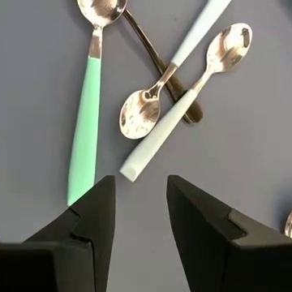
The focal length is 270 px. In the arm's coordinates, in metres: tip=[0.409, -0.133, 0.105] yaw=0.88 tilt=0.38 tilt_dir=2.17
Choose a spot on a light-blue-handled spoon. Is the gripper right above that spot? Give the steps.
Light-blue-handled spoon: pixel (181, 114)
Spot straight below the gripper: (124, 171)
Error right in the image: about 0.047 m
Error up in the image: about 0.045 m
Image right, in the arm's axes = (cos(yaw), sin(yaw)) = (cos(0.88), sin(0.88)) = (0.637, 0.771)
Image up, in the arm's axes = (-sin(yaw), cos(yaw)) = (-0.771, 0.637)
Move = error right * image right + error up * image up = 0.047 * (0.637, 0.771) + 0.045 * (-0.771, 0.637) = (-0.005, 0.065) m
Goal = tip + move = (0.409, -0.133) + (-0.005, 0.065) = (0.404, -0.068) m
Length of the move = sqrt((-0.005)^2 + 0.065^2) = 0.065 m
Lined up (within 0.02 m)? 0.065 >= 0.02, so no
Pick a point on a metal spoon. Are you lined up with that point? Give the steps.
Metal spoon: pixel (144, 110)
Spot straight below the gripper: (124, 171)
Error right in the image: about 0.017 m
Error up in the image: about 0.048 m
Image right, in the arm's axes = (cos(yaw), sin(yaw)) = (cos(0.88), sin(0.88)) = (0.637, 0.771)
Image up, in the arm's axes = (-sin(yaw), cos(yaw)) = (-0.771, 0.637)
Move = error right * image right + error up * image up = 0.017 * (0.637, 0.771) + 0.048 * (-0.771, 0.637) = (-0.026, 0.044) m
Goal = tip + move = (0.409, -0.133) + (-0.026, 0.044) = (0.383, -0.089) m
Length of the move = sqrt((-0.026)^2 + 0.044^2) = 0.051 m
Lined up (within 0.02 m)? 0.051 >= 0.02, so no
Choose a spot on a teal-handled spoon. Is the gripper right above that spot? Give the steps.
Teal-handled spoon: pixel (85, 122)
Spot straight below the gripper: (124, 171)
Error right in the image: about -0.030 m
Error up in the image: about 0.038 m
Image right, in the arm's axes = (cos(yaw), sin(yaw)) = (cos(0.88), sin(0.88)) = (0.637, 0.771)
Image up, in the arm's axes = (-sin(yaw), cos(yaw)) = (-0.771, 0.637)
Move = error right * image right + error up * image up = -0.030 * (0.637, 0.771) + 0.038 * (-0.771, 0.637) = (-0.048, 0.001) m
Goal = tip + move = (0.409, -0.133) + (-0.048, 0.001) = (0.361, -0.132) m
Length of the move = sqrt((-0.048)^2 + 0.001^2) = 0.048 m
Lined up (within 0.02 m)? 0.048 >= 0.02, so no
